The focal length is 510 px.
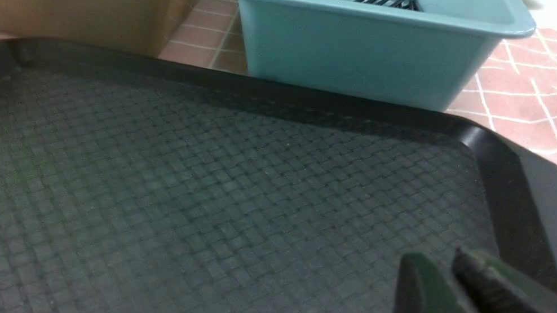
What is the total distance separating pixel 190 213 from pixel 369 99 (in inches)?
7.82

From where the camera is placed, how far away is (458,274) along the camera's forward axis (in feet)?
0.33

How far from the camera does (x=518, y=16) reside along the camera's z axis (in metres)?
0.37

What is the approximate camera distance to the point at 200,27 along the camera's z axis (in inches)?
19.75

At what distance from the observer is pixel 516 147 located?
1.192ft

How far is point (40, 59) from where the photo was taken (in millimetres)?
407

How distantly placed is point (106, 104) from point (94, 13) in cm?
8.1

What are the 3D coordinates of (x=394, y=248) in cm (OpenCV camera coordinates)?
(6.6, 5.2, 29.4)

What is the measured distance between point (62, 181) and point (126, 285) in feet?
0.30

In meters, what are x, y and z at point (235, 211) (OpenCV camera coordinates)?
(-0.026, 0.033, 0.303)

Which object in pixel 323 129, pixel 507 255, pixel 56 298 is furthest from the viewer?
pixel 323 129

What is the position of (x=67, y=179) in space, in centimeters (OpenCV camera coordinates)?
(-12.9, 1.4, 30.8)

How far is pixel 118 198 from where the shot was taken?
11.84 inches

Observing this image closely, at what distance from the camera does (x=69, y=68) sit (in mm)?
404

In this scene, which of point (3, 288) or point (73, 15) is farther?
point (73, 15)

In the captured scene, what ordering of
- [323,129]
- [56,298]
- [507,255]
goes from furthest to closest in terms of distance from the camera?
[323,129]
[507,255]
[56,298]

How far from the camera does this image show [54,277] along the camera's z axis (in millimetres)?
251

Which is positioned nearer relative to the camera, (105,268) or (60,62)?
(105,268)

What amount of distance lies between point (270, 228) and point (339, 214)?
1.76 inches

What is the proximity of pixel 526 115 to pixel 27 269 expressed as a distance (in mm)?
396

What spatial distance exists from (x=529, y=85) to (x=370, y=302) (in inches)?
12.75

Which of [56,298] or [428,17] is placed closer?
[56,298]

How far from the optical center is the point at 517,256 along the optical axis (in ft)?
0.98
